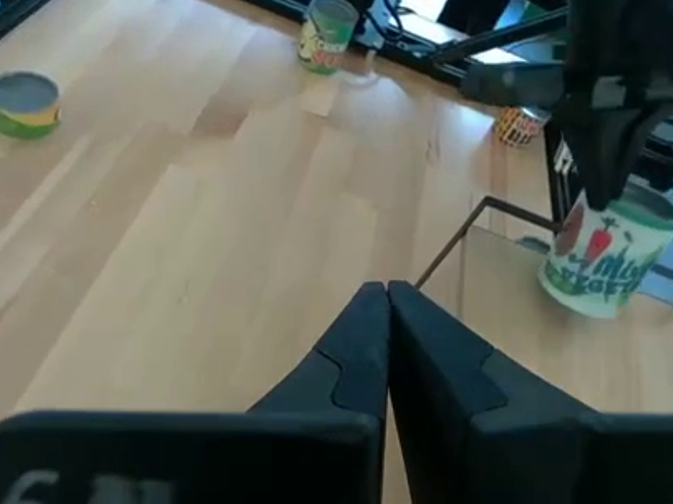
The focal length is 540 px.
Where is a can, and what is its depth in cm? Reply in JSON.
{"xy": [610, 241], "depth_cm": 35.0}
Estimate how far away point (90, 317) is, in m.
0.447
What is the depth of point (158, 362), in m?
0.441
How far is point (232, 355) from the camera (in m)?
0.465
